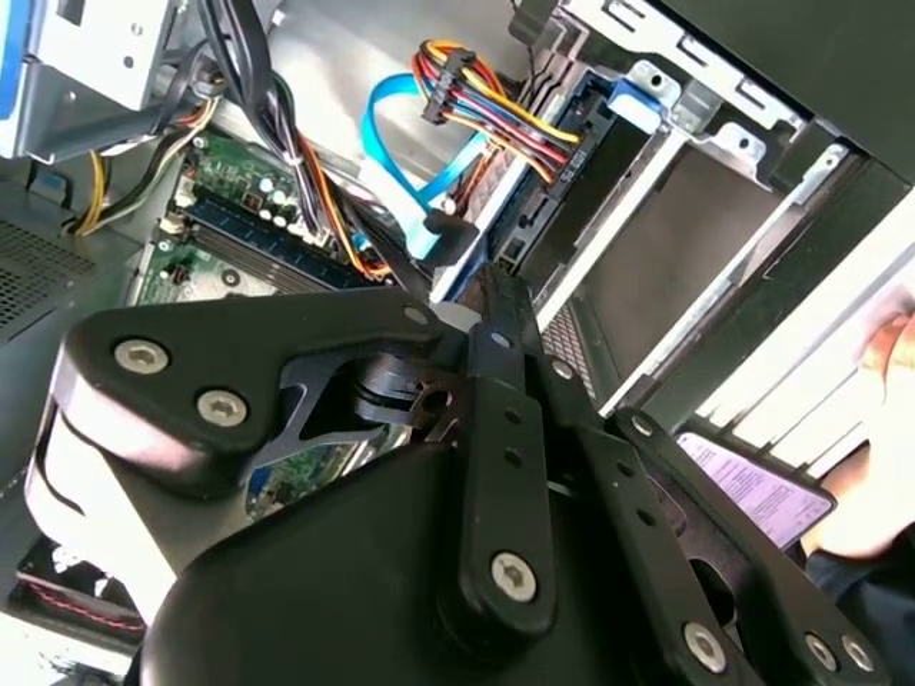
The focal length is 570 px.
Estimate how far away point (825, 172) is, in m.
0.175
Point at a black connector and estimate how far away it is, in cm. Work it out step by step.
Pixel: (439, 103)
Endpoints: (430, 120), (465, 50)
Size in the image = √((465 − 430)² + (120 − 50)²) = 78 px
True size ≈ 2.4 cm
Distance = focal length × true size ÷ size in the image = 570 × 2.4 ÷ 78 = 17.5 cm
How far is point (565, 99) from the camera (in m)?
0.187
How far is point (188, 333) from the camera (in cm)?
7.9
